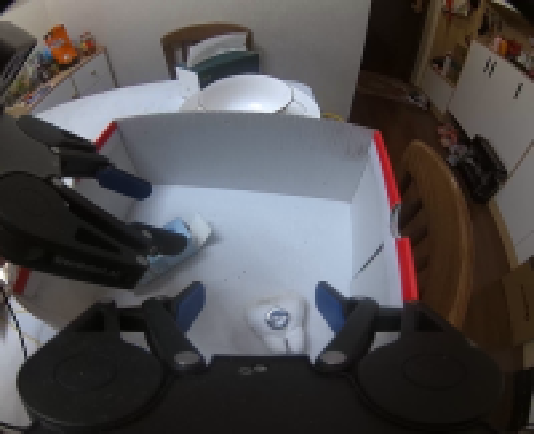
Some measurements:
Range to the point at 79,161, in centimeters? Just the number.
13.6

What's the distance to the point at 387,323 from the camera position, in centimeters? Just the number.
8.1

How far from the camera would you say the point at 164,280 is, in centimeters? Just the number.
23.6

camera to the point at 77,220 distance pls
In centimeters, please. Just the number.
9.2

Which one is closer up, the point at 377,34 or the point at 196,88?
point at 196,88

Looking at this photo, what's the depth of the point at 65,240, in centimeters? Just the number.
7.9

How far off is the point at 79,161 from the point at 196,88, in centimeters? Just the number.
31.9

